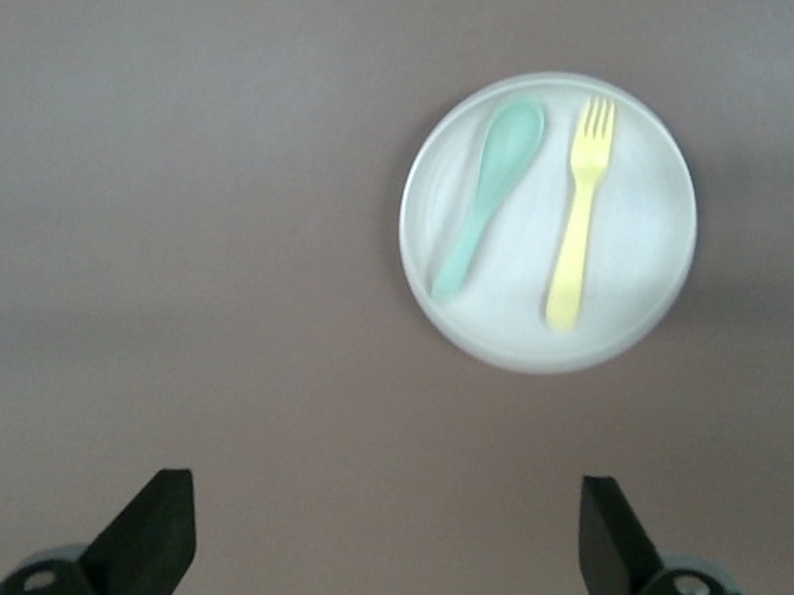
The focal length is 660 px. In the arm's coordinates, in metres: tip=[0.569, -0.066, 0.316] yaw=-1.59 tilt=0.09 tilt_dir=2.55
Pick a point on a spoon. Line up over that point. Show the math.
Spoon: at (516, 129)
Going straight down, the gripper lands at: (436, 280)
Gap right in the picture ~ 0.056 m
Gap up in the picture ~ 0.105 m
Picture right, in the arm's axes = (cos(yaw), sin(yaw)) = (cos(-1.59), sin(-1.59)) = (-0.019, -1.000)
Picture up, in the arm's axes = (-sin(yaw), cos(yaw)) = (1.000, -0.019)
Move = gap right * picture right + gap up * picture up = 0.056 * (-0.019, -1.000) + 0.105 * (1.000, -0.019) = (0.104, -0.058) m
New position = tip + move = (0.569, -0.066) + (0.104, -0.058) = (0.673, -0.124) m
Distance to move = sqrt(0.104**2 + (-0.058)**2) = 0.119 m
Lined up before moving (within 0.02 m)? 0.119 >= 0.02, so no
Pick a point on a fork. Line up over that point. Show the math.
Fork: at (590, 147)
Going straight down, the gripper lands at: (436, 280)
Gap right in the picture ~ 0.107 m
Gap up in the picture ~ 0.092 m
Picture right, in the arm's axes = (cos(yaw), sin(yaw)) = (cos(-1.59), sin(-1.59)) = (-0.019, -1.000)
Picture up, in the arm's axes = (-sin(yaw), cos(yaw)) = (1.000, -0.019)
Move = gap right * picture right + gap up * picture up = 0.107 * (-0.019, -1.000) + 0.092 * (1.000, -0.019) = (0.090, -0.109) m
New position = tip + move = (0.569, -0.066) + (0.090, -0.109) = (0.659, -0.175) m
Distance to move = sqrt(0.090**2 + (-0.109)**2) = 0.141 m
Lined up before moving (within 0.02 m)? 0.141 >= 0.02, so no
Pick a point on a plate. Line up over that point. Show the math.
Plate: at (644, 227)
Going straight down, the gripper lands at: (436, 280)
Gap right in the picture ~ 0.147 m
Gap up in the picture ~ 0.037 m
Picture right, in the arm's axes = (cos(yaw), sin(yaw)) = (cos(-1.59), sin(-1.59)) = (-0.019, -1.000)
Picture up, in the arm's axes = (-sin(yaw), cos(yaw)) = (1.000, -0.019)
Move = gap right * picture right + gap up * picture up = 0.147 * (-0.019, -1.000) + 0.037 * (1.000, -0.019) = (0.034, -0.148) m
New position = tip + move = (0.569, -0.066) + (0.034, -0.148) = (0.603, -0.214) m
Distance to move = sqrt(0.034**2 + (-0.148)**2) = 0.152 m
Lined up before moving (within 0.02 m)? 0.152 >= 0.02, so no
